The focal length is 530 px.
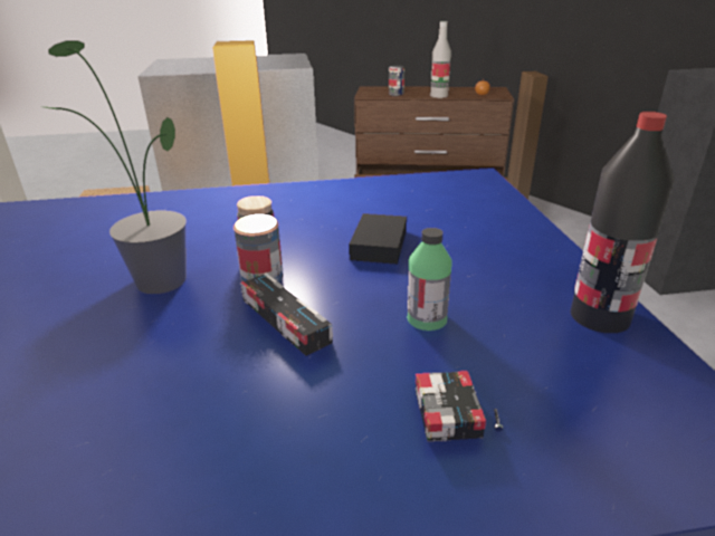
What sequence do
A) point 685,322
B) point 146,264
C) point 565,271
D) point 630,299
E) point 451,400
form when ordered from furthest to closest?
point 685,322 > point 565,271 > point 146,264 > point 630,299 > point 451,400

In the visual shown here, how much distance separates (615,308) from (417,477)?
0.399 m

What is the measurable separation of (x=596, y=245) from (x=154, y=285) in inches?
27.29

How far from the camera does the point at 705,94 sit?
1971 mm

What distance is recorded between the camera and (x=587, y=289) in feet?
2.556

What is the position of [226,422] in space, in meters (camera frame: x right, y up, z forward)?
(-0.160, -0.189, 0.648)

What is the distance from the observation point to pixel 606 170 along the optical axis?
0.711m

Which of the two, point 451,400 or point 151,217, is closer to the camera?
point 451,400

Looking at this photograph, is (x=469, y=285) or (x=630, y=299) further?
(x=469, y=285)

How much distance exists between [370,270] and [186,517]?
0.526 metres

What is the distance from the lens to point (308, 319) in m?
0.768

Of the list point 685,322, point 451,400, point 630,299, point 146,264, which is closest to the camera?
point 451,400

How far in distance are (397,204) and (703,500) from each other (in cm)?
81.3

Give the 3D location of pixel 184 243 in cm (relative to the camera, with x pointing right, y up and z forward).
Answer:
(-29.3, 4.1, 90.0)

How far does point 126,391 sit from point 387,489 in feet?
1.209

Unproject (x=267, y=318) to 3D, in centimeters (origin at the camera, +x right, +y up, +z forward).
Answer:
(-13.9, -7.9, 82.0)

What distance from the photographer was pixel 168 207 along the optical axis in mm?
1220

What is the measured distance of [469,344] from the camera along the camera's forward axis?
771mm

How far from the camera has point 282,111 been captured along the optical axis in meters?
2.609

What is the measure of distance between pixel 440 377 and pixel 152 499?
35.5 cm

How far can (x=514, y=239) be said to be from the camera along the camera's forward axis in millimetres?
1054

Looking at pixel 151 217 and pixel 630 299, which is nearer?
pixel 630 299

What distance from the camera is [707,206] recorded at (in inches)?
83.24
